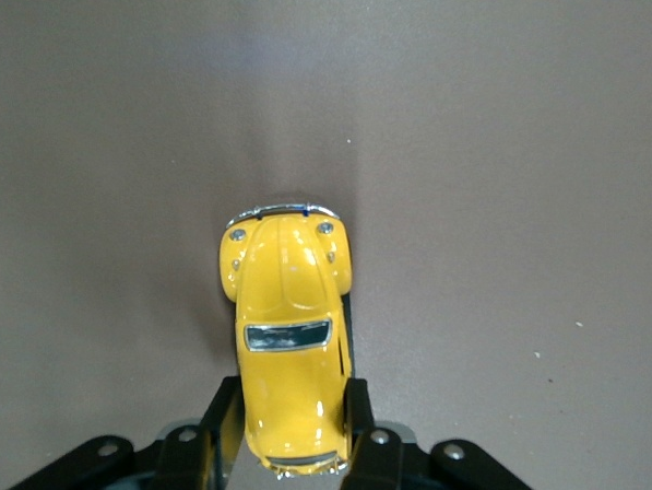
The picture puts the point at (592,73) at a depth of 163 mm.
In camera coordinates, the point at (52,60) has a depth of 142 mm.
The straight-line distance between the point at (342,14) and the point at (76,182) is 112 mm.
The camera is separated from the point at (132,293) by 159 mm.
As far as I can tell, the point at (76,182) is 150 mm from the camera.
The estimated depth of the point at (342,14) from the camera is 149 mm.
